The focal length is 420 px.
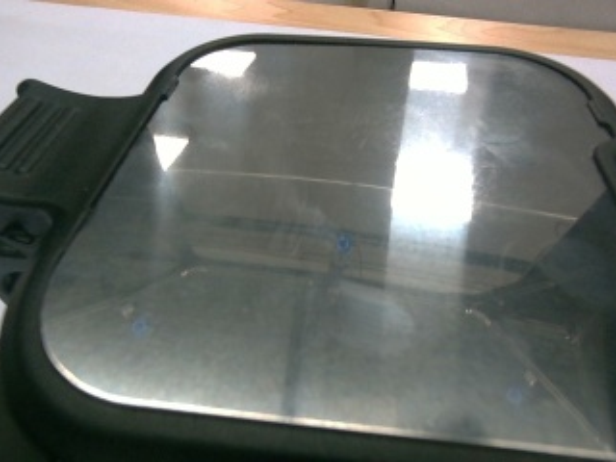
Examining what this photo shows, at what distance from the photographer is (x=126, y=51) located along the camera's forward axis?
24.2 centimetres

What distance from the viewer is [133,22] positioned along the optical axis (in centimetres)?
26.3

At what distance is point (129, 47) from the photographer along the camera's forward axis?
0.799 feet

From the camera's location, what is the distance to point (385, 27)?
287 mm

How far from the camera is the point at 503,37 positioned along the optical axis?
10.80 inches

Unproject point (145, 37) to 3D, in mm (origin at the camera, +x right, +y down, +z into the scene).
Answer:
(-97, -116, 250)

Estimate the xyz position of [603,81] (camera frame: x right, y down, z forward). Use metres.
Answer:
(0.152, -0.077, 0.211)

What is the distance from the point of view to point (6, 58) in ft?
0.784

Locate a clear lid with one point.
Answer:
(359, 239)

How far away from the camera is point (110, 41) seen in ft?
0.813

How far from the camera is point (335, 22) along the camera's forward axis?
295 mm
